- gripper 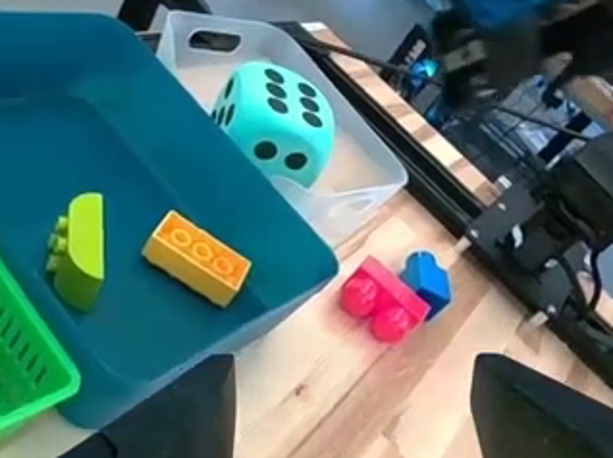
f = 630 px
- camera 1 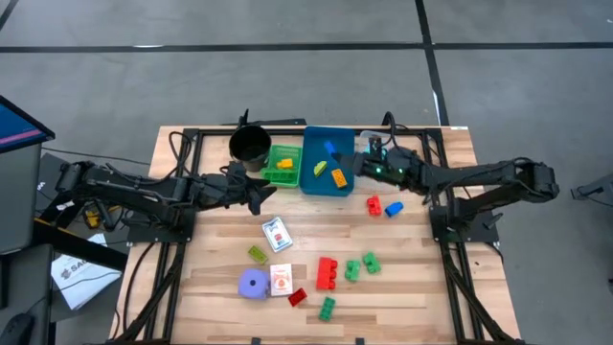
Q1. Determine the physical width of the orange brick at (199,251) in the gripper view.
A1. 39 mm

